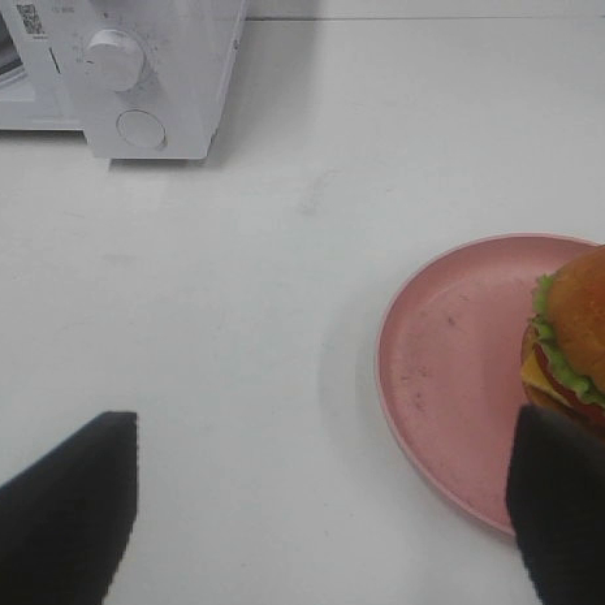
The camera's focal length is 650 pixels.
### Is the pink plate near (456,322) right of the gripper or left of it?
right

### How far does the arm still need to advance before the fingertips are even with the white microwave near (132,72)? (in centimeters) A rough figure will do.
around 37 centimeters

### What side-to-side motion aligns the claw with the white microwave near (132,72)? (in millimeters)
left by 122 millimeters

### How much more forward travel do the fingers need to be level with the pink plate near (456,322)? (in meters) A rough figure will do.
around 0.28 meters

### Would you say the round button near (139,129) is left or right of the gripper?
left

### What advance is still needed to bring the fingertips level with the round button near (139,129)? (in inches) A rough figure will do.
around 16 inches

